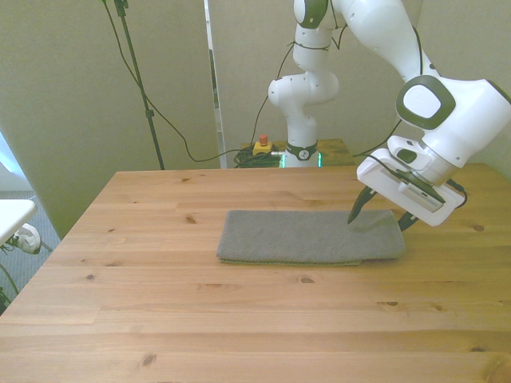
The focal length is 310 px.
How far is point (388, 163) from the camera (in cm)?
59.1
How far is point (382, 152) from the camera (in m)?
0.592
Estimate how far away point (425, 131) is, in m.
0.571
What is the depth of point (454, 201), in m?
0.596
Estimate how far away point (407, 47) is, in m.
0.671
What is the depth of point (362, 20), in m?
0.646
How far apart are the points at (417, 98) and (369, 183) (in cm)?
17.4
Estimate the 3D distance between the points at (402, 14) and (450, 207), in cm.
39.6
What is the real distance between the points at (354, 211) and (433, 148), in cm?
19.1
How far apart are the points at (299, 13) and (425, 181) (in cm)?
50.7
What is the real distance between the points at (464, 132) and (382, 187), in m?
0.163
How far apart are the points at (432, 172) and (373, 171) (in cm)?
10.0
